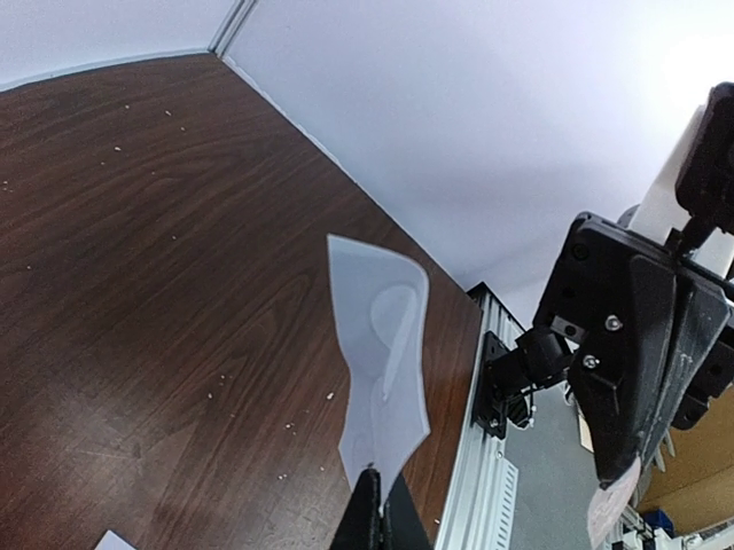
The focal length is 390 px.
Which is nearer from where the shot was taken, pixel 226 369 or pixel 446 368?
pixel 226 369

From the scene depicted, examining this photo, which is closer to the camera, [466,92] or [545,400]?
[466,92]

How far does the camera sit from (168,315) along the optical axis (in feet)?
0.989

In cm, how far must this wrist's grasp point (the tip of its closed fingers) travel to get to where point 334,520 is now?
25.7

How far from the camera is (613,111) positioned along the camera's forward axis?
49.3 centimetres

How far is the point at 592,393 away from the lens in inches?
5.11

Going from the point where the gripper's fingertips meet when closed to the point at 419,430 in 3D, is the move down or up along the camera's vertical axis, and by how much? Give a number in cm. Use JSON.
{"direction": "up", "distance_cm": 2.3}

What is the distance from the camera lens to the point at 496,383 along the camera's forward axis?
0.559 metres

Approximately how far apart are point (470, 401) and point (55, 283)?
1.686 feet

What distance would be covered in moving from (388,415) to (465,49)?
617 millimetres

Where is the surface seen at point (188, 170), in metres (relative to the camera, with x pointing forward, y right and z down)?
(0.403, -0.221, -0.137)

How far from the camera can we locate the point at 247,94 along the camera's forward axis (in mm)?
575

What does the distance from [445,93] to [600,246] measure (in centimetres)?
53.0

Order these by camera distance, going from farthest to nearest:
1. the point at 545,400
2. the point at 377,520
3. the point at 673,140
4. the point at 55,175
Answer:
the point at 545,400 → the point at 673,140 → the point at 55,175 → the point at 377,520

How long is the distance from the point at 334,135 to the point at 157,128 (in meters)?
0.336

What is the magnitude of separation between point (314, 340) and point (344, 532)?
1.117 ft

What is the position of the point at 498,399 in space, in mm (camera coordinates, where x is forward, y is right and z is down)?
(548, 183, 170)

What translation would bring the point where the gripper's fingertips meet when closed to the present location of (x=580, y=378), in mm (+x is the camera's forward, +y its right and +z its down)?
(48, 83, -15)

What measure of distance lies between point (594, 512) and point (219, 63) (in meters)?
0.756

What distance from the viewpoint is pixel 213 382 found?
0.985 ft

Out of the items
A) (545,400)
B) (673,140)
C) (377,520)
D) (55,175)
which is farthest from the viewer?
(545,400)

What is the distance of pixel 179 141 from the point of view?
1.366ft

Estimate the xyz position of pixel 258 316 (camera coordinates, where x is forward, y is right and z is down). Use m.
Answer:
(0.368, -0.117, 0.030)

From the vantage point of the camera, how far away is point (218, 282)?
14.00 inches

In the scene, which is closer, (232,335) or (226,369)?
(226,369)

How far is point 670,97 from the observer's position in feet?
1.446

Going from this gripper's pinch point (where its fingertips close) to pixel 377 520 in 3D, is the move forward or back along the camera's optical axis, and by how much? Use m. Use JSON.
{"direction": "back", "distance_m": 0.022}
